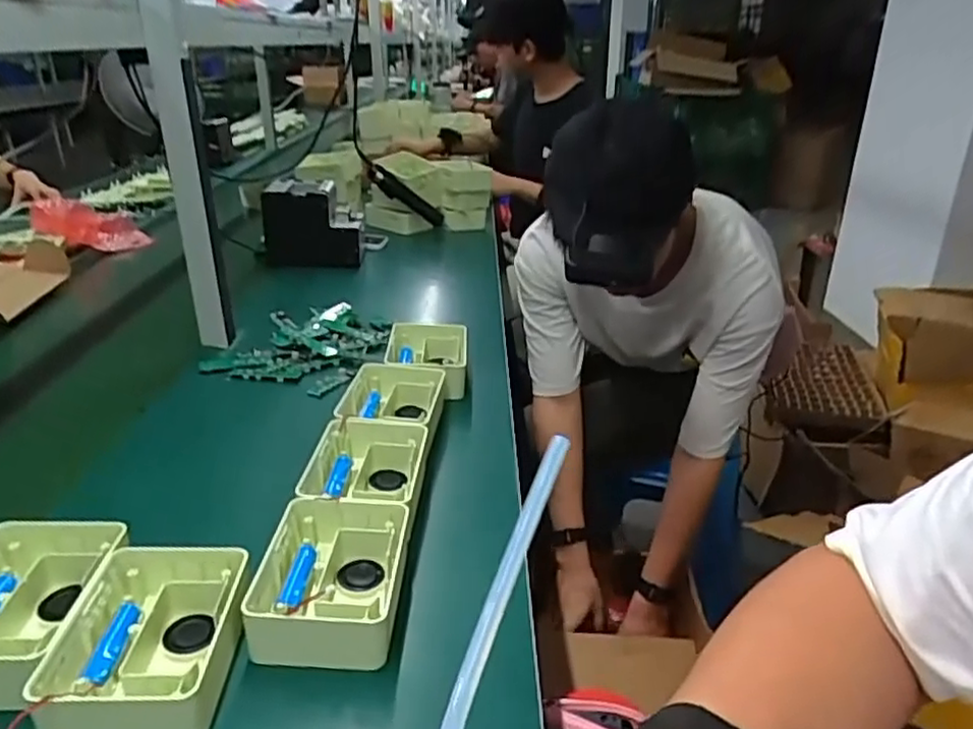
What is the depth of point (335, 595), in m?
0.538
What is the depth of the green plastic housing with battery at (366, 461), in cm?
70.0
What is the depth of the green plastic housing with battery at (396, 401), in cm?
82.9
